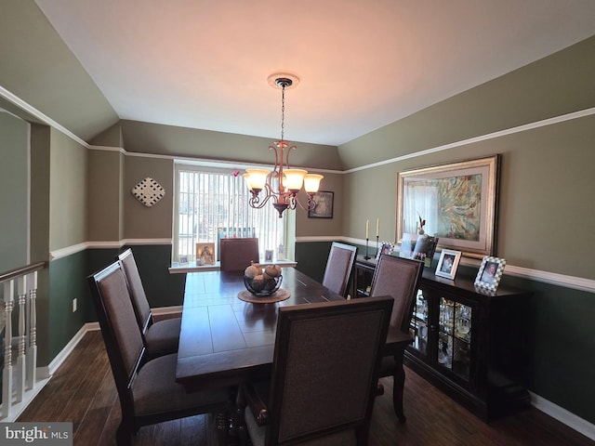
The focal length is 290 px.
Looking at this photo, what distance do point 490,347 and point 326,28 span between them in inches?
91.9

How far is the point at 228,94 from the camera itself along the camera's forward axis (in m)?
2.54

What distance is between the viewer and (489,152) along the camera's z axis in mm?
2426

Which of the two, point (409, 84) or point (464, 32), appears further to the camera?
point (409, 84)

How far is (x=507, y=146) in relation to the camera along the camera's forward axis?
230cm

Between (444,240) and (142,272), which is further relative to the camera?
(142,272)

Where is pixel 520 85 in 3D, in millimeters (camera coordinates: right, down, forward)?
(1564, -963, 2012)

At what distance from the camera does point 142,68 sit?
2.11 metres

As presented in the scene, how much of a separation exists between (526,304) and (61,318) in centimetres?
390

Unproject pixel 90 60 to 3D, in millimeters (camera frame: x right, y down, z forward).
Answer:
(-1446, -1134, 2002)

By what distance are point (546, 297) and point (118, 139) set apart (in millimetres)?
4281

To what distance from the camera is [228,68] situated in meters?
2.09

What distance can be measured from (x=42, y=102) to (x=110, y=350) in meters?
1.89

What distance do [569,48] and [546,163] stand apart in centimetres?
73

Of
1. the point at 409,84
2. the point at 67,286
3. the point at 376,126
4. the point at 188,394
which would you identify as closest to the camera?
the point at 188,394

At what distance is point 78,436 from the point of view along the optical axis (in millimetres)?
1767

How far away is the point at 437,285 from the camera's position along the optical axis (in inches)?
93.7

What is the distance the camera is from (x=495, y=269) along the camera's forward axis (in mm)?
2162

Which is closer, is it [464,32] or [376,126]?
[464,32]

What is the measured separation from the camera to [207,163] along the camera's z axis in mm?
3992

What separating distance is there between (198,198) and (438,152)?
3170mm

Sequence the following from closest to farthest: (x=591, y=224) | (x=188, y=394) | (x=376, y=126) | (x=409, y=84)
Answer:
(x=188, y=394)
(x=591, y=224)
(x=409, y=84)
(x=376, y=126)

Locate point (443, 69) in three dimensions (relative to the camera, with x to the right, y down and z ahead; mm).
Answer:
(1028, -1080, 2010)
